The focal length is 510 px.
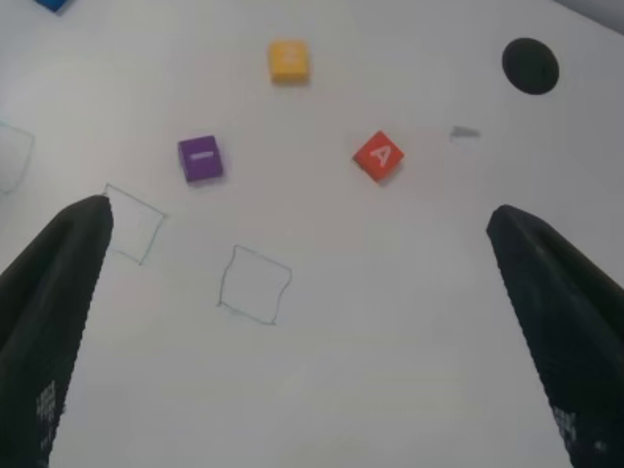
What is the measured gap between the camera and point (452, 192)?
0.46m

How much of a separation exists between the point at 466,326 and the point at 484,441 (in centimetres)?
9.1

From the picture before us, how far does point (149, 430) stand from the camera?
1.179 ft

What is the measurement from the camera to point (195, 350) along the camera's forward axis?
14.93 inches

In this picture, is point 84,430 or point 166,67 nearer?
point 84,430

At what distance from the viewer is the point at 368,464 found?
15.55 inches

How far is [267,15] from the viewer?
45.3 centimetres

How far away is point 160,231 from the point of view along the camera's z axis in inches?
15.38

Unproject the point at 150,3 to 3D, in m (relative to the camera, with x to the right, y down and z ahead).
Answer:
(-0.138, -0.197, 0.427)

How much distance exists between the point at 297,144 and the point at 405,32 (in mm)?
155

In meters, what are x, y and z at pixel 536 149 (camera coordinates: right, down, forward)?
(0.204, -0.077, 0.493)

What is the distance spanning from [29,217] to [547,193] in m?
0.44

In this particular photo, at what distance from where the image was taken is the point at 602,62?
0.53 meters

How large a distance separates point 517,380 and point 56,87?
17.56 inches

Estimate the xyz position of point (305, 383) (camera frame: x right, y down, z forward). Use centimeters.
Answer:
(-0.6, 11.5, 39.6)

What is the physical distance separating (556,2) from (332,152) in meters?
0.30

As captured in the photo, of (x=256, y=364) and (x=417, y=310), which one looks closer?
(x=256, y=364)

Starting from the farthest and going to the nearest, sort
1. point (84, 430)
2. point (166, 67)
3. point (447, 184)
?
point (447, 184)
point (166, 67)
point (84, 430)

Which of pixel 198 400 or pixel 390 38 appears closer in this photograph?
pixel 198 400

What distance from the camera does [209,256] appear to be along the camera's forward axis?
0.40 m

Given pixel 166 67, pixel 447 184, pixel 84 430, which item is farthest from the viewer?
pixel 447 184

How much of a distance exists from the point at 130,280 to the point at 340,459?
20.9 centimetres

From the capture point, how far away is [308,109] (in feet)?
1.46
